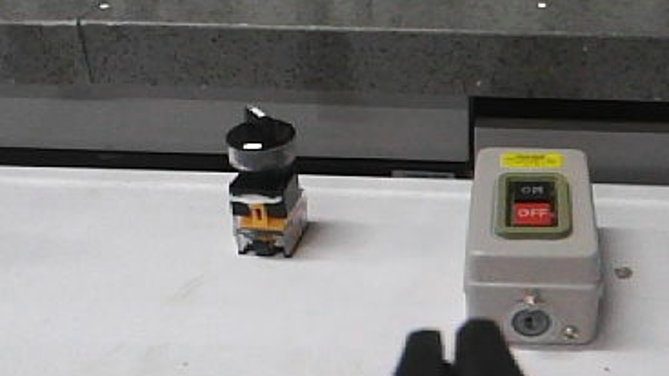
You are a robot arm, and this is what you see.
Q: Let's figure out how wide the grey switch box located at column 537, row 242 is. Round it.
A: 6 cm
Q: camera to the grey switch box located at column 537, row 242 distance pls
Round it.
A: 38 cm
